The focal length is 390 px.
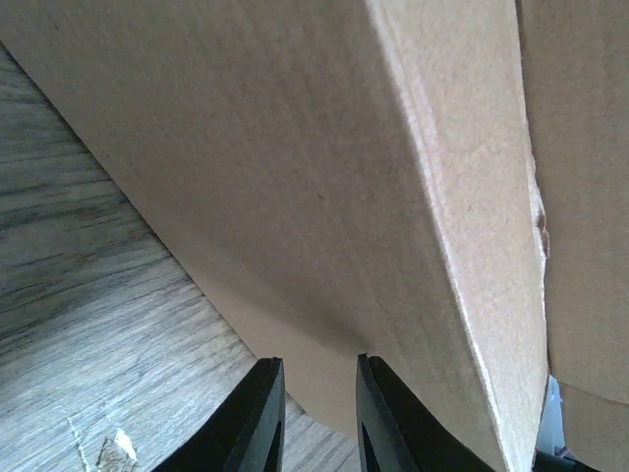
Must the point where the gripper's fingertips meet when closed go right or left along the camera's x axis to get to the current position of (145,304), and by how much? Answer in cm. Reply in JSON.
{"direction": "left", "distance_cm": 5.4}

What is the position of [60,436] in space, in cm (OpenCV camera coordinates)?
(-6.9, 5.2, 10.2)

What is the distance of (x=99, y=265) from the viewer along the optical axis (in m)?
0.108

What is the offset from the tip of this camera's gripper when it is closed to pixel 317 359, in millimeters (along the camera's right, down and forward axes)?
(-1, 3, 25)

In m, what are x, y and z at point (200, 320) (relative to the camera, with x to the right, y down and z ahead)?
(-0.041, 0.028, 0.133)

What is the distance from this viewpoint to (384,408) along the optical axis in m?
0.066

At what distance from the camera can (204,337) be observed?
13.5 centimetres

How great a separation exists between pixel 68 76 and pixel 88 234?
0.041 metres

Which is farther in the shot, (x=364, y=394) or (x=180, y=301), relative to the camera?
(x=180, y=301)

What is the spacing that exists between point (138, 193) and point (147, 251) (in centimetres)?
2.1

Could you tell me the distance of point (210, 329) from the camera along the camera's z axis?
13.7 cm

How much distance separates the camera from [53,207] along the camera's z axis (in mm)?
99

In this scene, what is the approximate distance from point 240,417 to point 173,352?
0.239ft

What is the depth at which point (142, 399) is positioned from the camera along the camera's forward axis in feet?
0.389

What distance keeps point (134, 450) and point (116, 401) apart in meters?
0.018

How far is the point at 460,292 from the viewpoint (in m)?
0.066

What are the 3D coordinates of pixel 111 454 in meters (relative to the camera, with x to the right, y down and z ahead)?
(-0.061, 0.063, 0.112)

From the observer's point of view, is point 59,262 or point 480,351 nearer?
point 480,351

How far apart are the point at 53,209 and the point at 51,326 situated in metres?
0.031

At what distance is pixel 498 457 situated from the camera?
9.5 cm

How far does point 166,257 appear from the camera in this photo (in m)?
0.124

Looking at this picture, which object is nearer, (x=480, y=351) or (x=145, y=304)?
(x=480, y=351)

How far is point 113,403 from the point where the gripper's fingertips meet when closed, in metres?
0.064

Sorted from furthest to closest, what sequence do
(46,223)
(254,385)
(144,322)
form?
(144,322) > (46,223) > (254,385)

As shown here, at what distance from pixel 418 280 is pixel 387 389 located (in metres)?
0.022

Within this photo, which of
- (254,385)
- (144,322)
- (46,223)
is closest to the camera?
(254,385)

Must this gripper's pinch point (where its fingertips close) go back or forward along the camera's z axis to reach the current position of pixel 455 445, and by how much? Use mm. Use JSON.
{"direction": "back", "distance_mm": 41}
